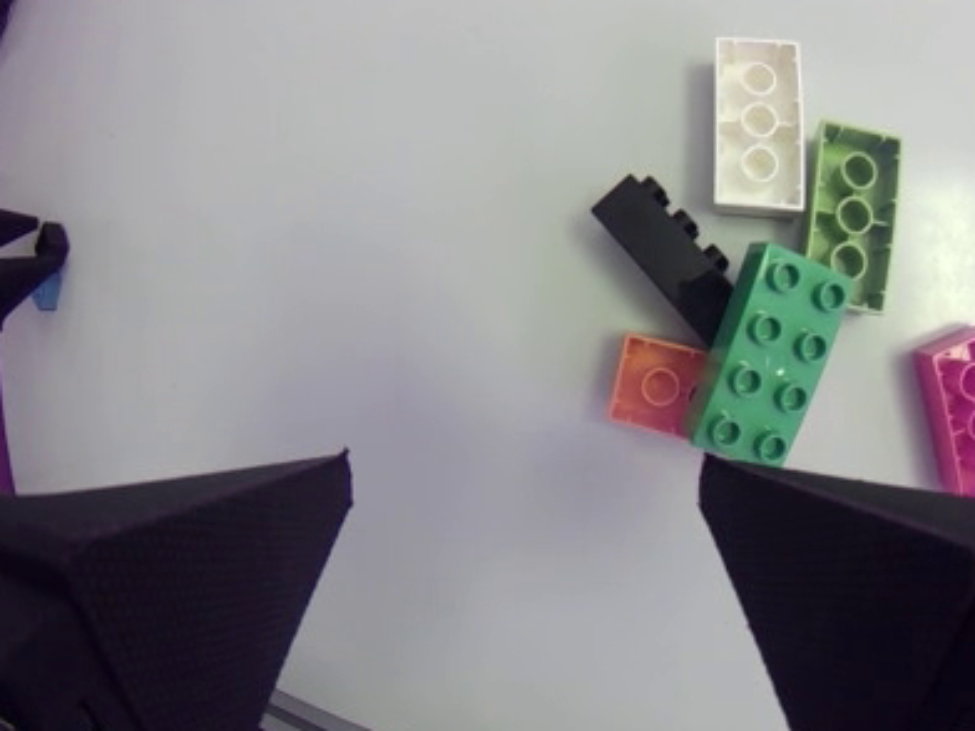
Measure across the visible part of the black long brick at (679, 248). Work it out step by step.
True size ≈ 2.2 cm
Endpoints: (647, 276), (698, 233)
Size in pixels = √((698 - 647)² + (276 - 233)²) = 67 px
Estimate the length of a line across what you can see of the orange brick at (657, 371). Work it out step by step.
True size ≈ 3.1 cm
Endpoints: (645, 428), (665, 340)
Size in pixels = √((665 - 645)² + (428 - 340)²) = 90 px
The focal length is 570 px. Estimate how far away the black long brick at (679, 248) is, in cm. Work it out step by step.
Depth = focal length · true size / size in pixels = 570 · 2.2 / 67 = 18.7 cm
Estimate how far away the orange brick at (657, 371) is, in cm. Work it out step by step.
Depth = focal length · true size / size in pixels = 570 · 3.1 / 90 = 19.6 cm
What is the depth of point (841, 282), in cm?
14.5
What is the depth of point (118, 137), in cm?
33.1
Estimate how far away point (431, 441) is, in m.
0.242
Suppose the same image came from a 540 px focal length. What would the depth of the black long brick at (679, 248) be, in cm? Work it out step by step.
Depth = focal length · true size / size in pixels = 540 · 2.2 / 67 = 17.7 cm
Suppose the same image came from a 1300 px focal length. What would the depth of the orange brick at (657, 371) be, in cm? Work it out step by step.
Depth = focal length · true size / size in pixels = 1300 · 3.1 / 90 = 44.8 cm
